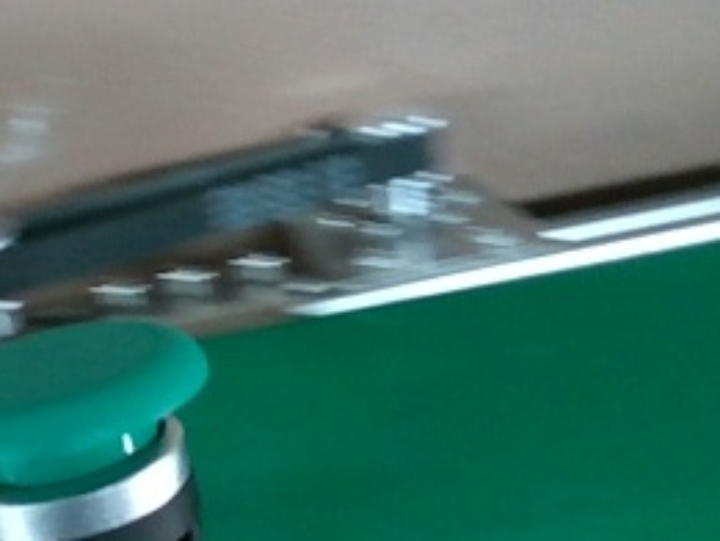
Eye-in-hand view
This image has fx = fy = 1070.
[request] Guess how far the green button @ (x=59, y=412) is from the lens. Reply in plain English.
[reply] Depth: 5.0 in.
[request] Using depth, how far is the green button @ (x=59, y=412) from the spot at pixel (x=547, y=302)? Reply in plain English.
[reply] Just about 4.9 in.
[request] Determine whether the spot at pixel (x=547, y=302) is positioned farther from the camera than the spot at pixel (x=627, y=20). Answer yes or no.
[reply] No.
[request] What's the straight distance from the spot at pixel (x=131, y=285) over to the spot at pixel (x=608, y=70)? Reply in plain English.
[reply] Roughly 5.6 in in a straight line.
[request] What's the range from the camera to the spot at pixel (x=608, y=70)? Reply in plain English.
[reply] 11.4 in, roughly.
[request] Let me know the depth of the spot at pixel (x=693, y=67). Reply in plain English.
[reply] 11.6 in from the camera.
